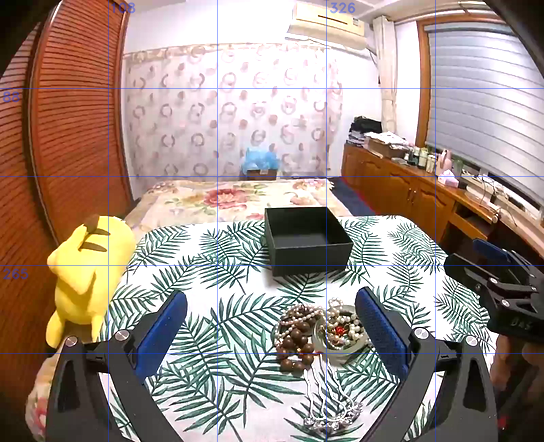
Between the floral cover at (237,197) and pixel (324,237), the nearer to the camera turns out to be pixel (324,237).
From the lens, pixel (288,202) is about 125.6 centimeters away.
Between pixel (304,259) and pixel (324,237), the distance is 12.2 centimeters.
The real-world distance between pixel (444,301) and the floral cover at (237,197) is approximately 119.6 centimeters.
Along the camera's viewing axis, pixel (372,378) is 17.9 centimeters out.
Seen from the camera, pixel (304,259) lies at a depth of 31.3 centimeters.
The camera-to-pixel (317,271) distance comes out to 33.3 centimeters.
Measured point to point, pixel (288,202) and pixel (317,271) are 95.6 centimeters apart.
